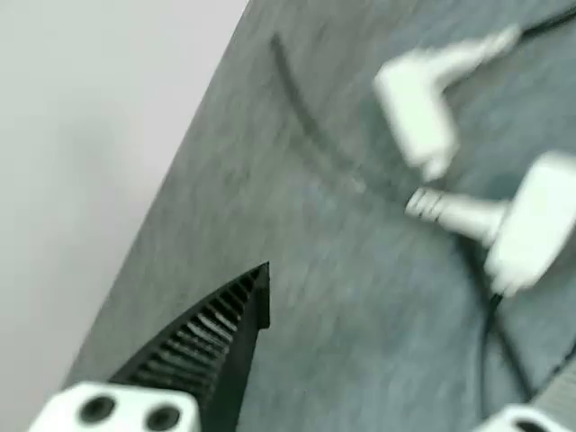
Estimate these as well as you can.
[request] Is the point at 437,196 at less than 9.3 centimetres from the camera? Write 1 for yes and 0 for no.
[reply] 0
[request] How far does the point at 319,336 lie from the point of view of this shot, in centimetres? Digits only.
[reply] 23.5
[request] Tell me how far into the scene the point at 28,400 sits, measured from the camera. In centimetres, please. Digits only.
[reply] 37.4
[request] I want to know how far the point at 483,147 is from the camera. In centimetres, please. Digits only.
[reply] 19.0
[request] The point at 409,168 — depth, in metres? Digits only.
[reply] 0.210
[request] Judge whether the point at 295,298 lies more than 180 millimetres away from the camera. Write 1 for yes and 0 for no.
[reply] 1
